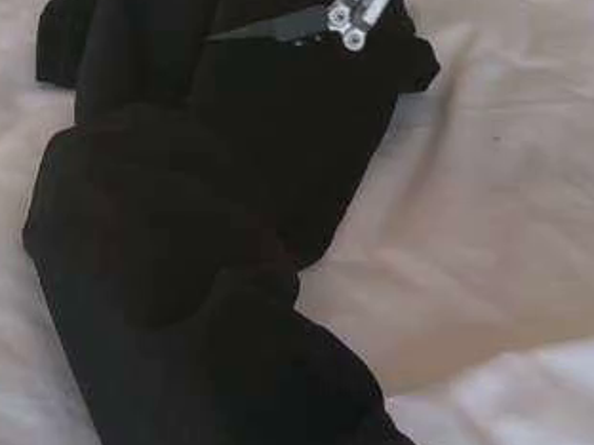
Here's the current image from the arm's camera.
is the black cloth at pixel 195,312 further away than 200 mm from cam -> Yes.
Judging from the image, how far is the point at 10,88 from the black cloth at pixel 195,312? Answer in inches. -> 9 in.
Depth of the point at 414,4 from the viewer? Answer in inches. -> 27 in.
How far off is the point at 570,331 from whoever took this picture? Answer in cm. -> 33 cm.
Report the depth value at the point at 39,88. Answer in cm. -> 43 cm.
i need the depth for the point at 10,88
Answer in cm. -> 43 cm.
